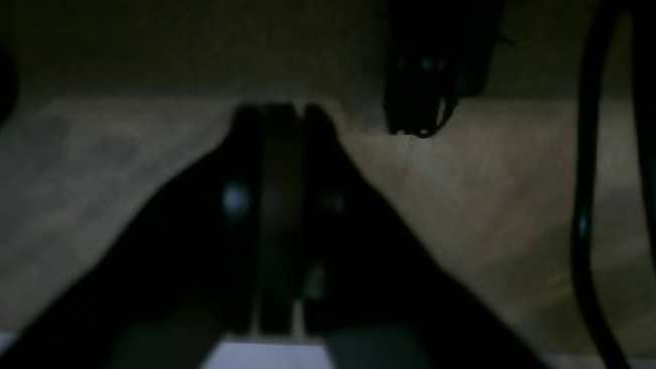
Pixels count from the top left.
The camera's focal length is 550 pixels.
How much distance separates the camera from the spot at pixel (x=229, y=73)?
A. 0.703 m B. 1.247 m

A

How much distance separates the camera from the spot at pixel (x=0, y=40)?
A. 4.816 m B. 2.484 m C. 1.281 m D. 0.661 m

D

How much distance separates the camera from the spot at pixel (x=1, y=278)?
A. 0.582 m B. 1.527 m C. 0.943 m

C

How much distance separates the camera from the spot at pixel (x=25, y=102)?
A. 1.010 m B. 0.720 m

B

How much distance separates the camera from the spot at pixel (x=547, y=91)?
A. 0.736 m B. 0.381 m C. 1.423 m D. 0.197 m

A

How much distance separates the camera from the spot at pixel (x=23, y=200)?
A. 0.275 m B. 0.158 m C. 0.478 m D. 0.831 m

D

